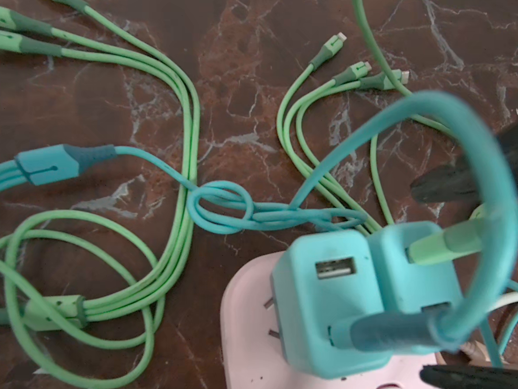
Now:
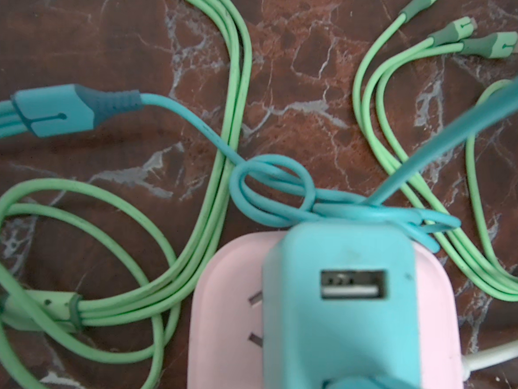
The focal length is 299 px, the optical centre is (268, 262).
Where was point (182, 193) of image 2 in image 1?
[145, 213]
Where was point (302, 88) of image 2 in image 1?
[236, 125]
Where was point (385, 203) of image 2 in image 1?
[311, 206]
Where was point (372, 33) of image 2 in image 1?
[289, 80]
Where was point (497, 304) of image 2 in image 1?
hidden
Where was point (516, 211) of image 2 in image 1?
[421, 203]
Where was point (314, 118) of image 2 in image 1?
[248, 147]
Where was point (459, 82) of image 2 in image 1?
[363, 109]
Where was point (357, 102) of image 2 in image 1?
[280, 131]
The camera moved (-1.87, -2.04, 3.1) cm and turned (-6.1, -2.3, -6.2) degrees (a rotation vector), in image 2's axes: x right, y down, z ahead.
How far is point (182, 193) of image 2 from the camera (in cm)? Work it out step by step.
Same point in image 1: (145, 213)
Lens distortion: small
Without the rotation = (145, 213) rotated by (6.1, 2.3, 6.2) degrees = (164, 168)
Parallax in y = 168 - 193 = -25 px
Pixels from centre = 168 - 262 = -94 px
Depth = (focal length * move down - pixels from centre * move ahead) / parallax = (299 * (-2.04) - (-94) * 3.1) / (-25) = (-609.96 - (-291.4)) / (-25) = -318.56 / (-25) = 12.7 cm
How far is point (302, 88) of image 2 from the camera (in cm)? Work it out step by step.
Same point in image 1: (236, 125)
Lens distortion: small, but non-square pixels can throw off triangulation
Estimated depth: about 14.3 cm
